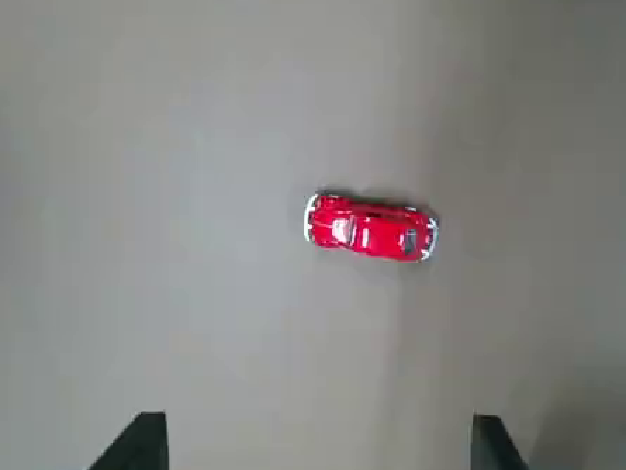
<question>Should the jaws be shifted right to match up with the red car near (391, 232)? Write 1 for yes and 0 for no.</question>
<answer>1</answer>
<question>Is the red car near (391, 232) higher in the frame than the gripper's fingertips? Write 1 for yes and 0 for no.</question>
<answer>1</answer>
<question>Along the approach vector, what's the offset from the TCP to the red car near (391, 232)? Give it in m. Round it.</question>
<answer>0.32</answer>
